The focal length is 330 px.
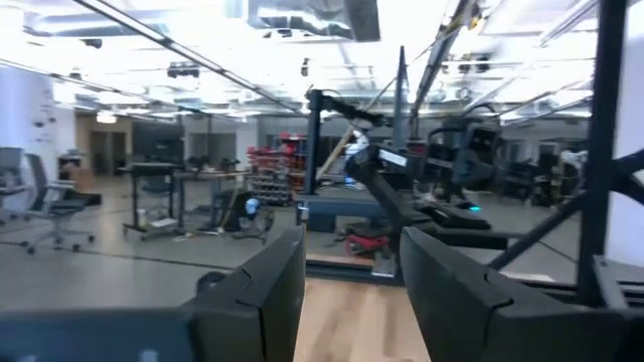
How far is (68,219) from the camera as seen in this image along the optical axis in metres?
3.51

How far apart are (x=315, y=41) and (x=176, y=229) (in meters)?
2.84

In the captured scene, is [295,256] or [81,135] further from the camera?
[81,135]

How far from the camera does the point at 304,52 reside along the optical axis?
4353mm

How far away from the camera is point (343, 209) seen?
108.9 cm

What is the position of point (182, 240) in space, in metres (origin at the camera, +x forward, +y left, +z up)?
(3.168, 1.388, -0.554)

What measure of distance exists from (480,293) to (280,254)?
0.05 m

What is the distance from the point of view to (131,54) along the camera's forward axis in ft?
13.98

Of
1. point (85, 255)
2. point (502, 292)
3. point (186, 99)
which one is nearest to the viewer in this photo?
point (502, 292)

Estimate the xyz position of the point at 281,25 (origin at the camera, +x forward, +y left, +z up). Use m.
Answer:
(3.597, 0.484, 1.757)

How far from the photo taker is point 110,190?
4.28 meters

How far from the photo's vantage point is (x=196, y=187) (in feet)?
12.97

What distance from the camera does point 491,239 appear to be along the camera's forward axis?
96.4cm

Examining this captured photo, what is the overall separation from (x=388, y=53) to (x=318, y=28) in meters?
1.14

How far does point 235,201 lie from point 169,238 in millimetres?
739

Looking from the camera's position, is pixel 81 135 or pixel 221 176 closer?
pixel 221 176

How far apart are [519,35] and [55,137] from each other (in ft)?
18.37

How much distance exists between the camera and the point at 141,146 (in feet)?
10.88

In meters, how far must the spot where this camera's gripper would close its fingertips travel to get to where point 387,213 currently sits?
0.65

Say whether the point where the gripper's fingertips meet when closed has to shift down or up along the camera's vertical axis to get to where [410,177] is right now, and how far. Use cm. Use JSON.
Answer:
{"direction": "up", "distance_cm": 3.3}

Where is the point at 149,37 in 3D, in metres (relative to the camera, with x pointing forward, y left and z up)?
(3.529, 1.918, 1.601)

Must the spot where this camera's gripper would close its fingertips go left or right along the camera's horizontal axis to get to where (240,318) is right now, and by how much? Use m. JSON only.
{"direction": "left", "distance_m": 0.023}

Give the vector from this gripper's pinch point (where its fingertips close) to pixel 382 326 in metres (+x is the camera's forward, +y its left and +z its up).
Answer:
(0.327, -0.068, -0.173)

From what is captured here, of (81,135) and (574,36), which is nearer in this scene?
(574,36)

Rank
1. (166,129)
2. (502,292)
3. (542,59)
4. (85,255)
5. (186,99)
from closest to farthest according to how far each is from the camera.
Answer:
(502,292)
(85,255)
(166,129)
(542,59)
(186,99)

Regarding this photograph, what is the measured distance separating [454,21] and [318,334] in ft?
12.10

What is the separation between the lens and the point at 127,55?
4267 millimetres
